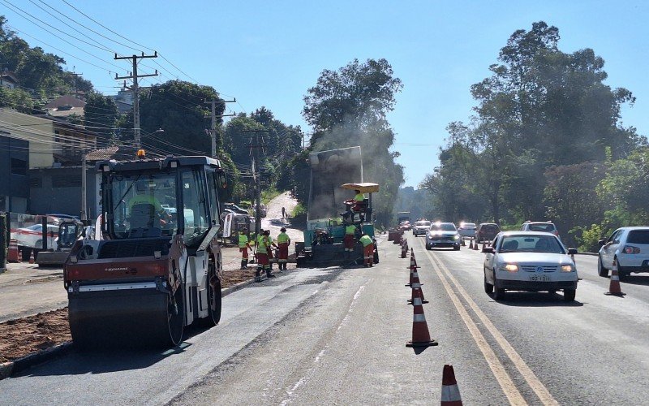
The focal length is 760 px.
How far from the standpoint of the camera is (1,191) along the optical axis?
53.8m

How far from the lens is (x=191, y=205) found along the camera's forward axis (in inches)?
497

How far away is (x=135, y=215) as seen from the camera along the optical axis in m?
12.6

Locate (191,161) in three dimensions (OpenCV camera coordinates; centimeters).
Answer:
(-221, -68, 1262)

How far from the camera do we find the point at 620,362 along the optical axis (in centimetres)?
923

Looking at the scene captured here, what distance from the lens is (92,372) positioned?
9766 mm

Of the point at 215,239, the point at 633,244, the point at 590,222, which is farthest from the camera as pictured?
the point at 590,222

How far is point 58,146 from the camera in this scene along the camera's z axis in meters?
63.2

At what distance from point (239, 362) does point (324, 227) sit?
69.8ft

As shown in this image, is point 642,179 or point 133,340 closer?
point 133,340

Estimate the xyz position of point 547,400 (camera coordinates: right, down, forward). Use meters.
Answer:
(2.11, 1.86, 7.18)

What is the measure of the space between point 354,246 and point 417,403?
917 inches

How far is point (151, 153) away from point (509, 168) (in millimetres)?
36233

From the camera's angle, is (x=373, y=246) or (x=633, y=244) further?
(x=373, y=246)

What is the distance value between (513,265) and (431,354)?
6547mm

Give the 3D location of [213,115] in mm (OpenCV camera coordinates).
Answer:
(-8367, -6589, 57562)

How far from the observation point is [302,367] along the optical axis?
362 inches

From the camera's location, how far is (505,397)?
7.34 m

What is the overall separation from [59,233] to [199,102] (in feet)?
116

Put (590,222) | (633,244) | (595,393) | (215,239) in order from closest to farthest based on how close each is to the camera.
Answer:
(595,393) < (215,239) < (633,244) < (590,222)

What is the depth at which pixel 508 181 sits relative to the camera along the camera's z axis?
2972 inches

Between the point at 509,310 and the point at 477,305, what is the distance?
1.01 m

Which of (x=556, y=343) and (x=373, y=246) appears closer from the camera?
(x=556, y=343)
